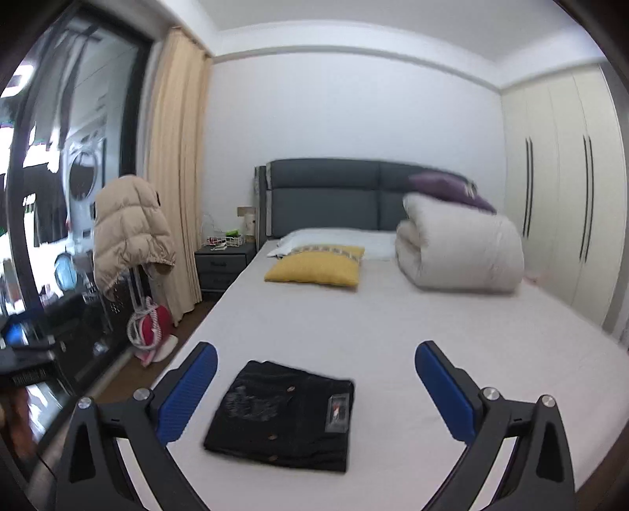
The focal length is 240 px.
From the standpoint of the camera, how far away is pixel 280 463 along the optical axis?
299 mm

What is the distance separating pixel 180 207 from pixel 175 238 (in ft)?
0.871

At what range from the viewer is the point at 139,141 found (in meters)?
1.166

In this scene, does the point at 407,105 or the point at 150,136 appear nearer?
the point at 150,136

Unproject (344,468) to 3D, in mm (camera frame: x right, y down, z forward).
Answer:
(49, 329, 293)

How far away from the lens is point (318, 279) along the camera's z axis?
3.635ft

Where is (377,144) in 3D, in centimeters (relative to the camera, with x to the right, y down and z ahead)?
(53.1, -106.2, 180.0)

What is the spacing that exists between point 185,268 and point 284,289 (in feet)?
3.879

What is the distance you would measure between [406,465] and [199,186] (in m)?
2.301

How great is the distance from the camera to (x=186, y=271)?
1800 millimetres

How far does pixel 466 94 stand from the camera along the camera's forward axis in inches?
59.24

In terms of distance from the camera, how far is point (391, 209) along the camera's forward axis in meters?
1.880

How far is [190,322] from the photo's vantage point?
71.37 inches

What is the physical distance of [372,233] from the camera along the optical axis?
1.809m

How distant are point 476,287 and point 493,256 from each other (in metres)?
0.178

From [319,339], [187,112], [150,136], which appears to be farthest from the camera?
[187,112]

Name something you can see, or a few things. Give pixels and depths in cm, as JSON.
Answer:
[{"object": "nightstand", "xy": [222, 263], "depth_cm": 189.3}, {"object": "rolled white duvet", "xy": [460, 252], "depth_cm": 90.1}, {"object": "beige puffer jacket", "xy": [130, 236], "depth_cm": 98.5}, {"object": "black pants", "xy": [281, 421], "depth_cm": 37.6}, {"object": "white bed", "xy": [393, 334], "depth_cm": 71.9}, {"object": "yellow cushion", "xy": [315, 267], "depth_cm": 112.0}]

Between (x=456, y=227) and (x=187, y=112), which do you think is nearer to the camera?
(x=456, y=227)
